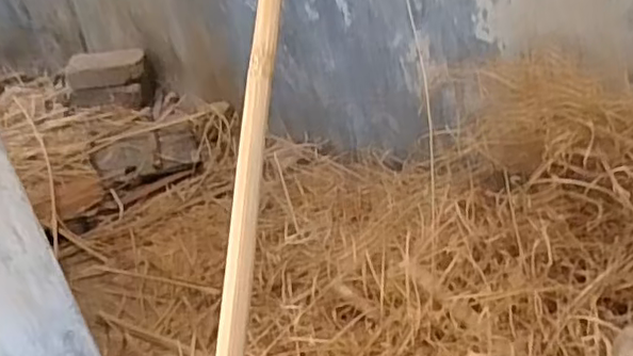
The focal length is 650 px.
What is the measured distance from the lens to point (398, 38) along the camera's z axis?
3.794ft

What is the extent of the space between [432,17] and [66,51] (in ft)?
4.581

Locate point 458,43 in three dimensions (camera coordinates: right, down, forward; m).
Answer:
(0.233, -0.221, 1.063)

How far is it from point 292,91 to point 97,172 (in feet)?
1.665

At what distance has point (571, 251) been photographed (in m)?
0.866

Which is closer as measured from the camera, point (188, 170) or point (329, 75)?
point (329, 75)

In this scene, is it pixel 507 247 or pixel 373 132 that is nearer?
pixel 507 247

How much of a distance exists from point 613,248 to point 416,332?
28.7cm

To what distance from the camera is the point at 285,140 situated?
1.469m

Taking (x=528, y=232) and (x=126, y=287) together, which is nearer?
(x=528, y=232)

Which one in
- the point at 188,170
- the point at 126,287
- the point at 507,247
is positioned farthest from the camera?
the point at 188,170

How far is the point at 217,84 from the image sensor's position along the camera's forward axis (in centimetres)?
166.2

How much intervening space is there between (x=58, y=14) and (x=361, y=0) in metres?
1.222

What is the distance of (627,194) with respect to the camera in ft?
2.612

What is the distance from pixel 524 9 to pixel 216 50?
84.4 cm

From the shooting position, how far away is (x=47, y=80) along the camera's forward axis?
6.366ft

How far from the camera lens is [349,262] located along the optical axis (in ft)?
3.287

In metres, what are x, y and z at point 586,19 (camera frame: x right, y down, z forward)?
(0.372, -0.218, 0.893)

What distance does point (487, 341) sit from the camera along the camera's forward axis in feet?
2.653

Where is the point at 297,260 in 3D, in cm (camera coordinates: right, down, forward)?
(-3.2, 14.1, 110.6)

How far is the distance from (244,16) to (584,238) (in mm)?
894

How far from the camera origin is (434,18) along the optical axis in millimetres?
1077

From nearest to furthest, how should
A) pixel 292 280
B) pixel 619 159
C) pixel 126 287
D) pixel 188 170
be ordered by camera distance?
pixel 619 159
pixel 292 280
pixel 126 287
pixel 188 170
